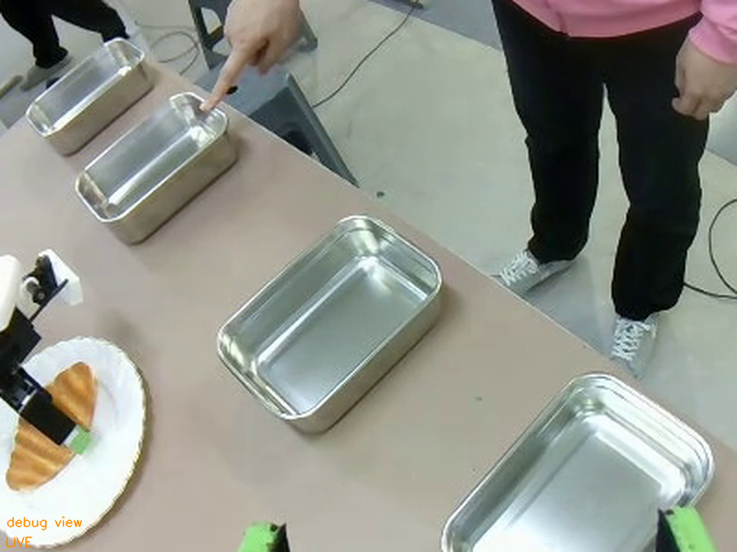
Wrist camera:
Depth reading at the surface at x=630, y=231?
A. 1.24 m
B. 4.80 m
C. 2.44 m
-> A.
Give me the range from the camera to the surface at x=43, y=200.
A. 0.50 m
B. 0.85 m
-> B.
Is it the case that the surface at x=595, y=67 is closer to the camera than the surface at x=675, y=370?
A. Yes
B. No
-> A.
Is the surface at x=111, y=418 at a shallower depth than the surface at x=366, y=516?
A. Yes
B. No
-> B.
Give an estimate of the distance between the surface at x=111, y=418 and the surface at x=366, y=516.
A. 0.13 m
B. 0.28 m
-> B.
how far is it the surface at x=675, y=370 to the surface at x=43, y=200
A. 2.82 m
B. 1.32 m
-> B.
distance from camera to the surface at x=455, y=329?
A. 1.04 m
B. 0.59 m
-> B.
